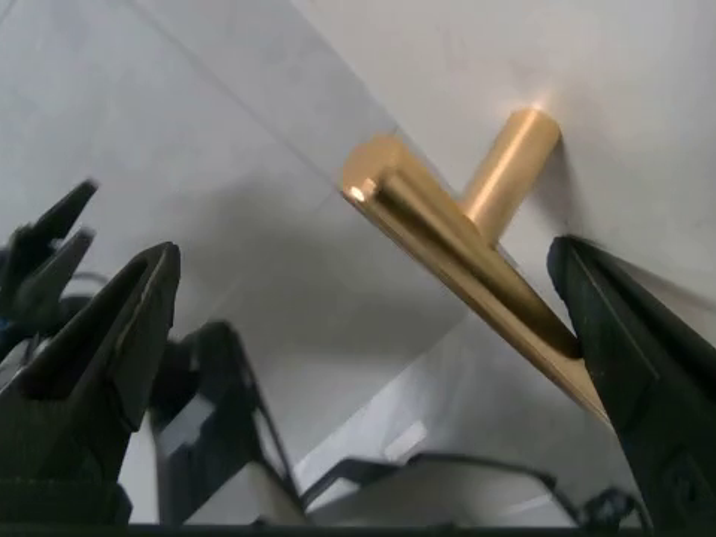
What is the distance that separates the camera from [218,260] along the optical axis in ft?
2.255

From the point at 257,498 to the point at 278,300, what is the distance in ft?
1.310

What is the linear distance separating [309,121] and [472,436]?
0.583 m

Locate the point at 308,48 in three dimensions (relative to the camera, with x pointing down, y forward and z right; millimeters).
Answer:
(-243, 533, -55)

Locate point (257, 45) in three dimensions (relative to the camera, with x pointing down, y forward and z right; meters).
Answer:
(-0.241, 0.518, -0.109)

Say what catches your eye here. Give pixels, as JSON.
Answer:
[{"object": "handle", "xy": [451, 224]}]

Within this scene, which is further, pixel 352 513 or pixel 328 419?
pixel 328 419

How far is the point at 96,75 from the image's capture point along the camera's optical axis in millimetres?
499

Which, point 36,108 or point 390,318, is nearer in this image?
point 36,108

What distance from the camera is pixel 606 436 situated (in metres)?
0.701

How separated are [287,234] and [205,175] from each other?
143 mm

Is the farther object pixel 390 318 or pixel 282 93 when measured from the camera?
pixel 390 318

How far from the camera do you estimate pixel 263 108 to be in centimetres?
56.1

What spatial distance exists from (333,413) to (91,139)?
0.695 metres

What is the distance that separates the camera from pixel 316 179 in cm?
63.5

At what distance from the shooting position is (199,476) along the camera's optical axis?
0.464 metres

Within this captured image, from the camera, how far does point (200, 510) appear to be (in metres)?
0.437

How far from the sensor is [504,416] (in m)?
0.810
